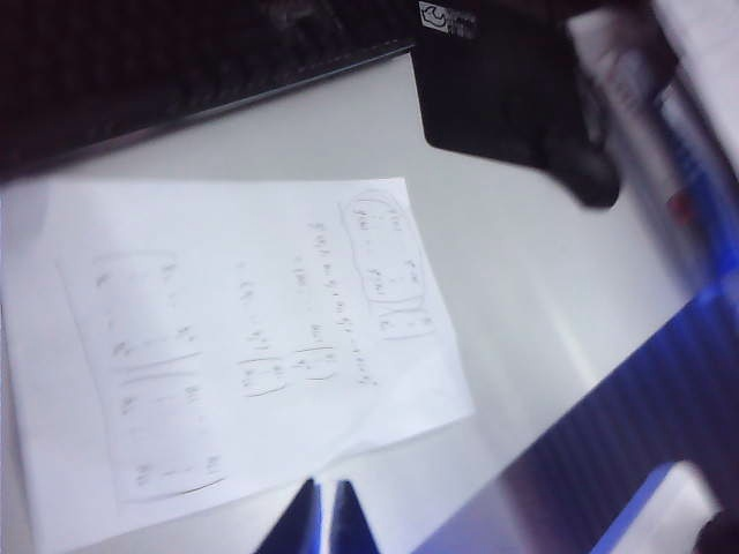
<question>How far does the TCP still need to travel forward to reach the level of the sheet at pixel (230,335)? Roughly is fine.</question>
<answer>0.22 meters</answer>
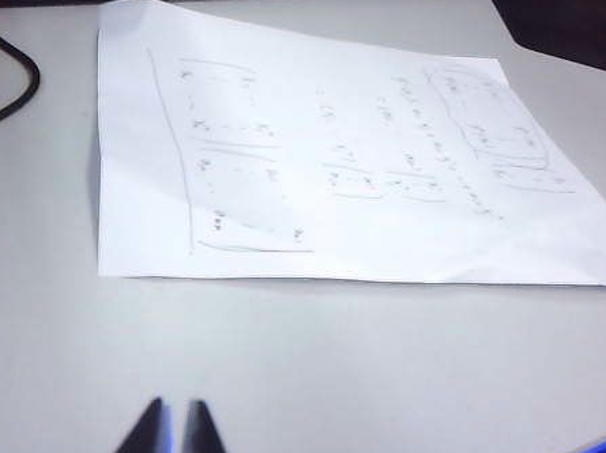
<question>How far does the TCP still need to travel forward to reach the level of the wrinkled paper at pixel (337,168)? Roughly is fine.</question>
<answer>0.22 meters</answer>
